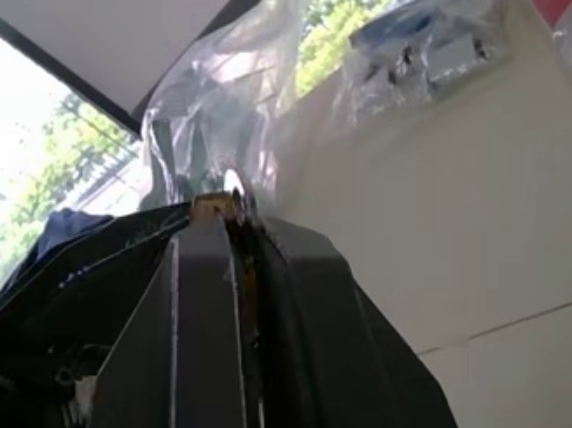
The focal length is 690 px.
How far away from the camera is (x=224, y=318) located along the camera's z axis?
0.225 ft

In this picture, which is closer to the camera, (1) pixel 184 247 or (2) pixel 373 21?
(1) pixel 184 247

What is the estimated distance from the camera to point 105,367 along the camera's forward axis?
67 millimetres

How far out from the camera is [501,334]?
314 millimetres

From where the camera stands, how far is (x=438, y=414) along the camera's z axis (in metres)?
0.07

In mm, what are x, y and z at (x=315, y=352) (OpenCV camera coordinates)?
(3, 13, 68)

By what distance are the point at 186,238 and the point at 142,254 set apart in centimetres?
4.5

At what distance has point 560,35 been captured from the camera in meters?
0.35

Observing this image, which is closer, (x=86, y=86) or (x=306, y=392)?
(x=306, y=392)

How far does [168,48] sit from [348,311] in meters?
0.80

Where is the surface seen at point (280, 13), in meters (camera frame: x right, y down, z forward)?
(-0.006, -0.177, 0.612)

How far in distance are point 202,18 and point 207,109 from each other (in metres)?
0.21

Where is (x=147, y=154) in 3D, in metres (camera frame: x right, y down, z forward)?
(-0.130, -0.056, 0.637)

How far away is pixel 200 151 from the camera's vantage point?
24.08 inches

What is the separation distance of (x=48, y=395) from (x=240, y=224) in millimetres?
91

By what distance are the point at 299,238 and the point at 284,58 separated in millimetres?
530

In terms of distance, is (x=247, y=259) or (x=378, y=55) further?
(x=378, y=55)

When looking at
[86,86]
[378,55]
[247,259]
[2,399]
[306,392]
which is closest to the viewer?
[306,392]

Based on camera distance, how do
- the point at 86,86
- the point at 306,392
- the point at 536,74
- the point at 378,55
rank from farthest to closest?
the point at 86,86 > the point at 378,55 > the point at 536,74 > the point at 306,392

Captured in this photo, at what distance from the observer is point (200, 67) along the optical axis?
2.167ft

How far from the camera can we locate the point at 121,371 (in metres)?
0.07

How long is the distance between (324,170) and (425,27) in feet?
0.43

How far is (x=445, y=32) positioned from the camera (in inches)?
18.89
